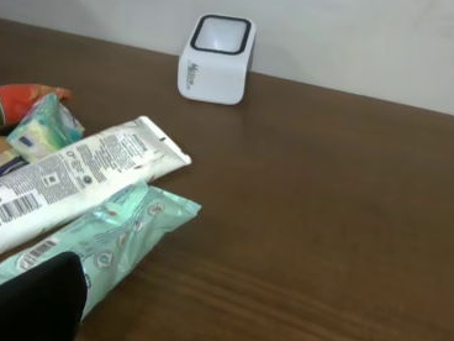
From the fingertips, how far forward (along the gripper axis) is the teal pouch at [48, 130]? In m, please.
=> 0.26 m
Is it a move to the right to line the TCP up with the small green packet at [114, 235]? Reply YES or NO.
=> NO
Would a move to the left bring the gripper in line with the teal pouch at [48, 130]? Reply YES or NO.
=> YES
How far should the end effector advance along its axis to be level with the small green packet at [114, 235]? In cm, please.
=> 15 cm
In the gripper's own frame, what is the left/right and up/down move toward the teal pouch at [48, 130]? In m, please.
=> left 0.21 m / down 0.08 m
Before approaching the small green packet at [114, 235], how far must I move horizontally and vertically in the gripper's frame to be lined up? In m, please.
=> left 0.12 m / down 0.12 m
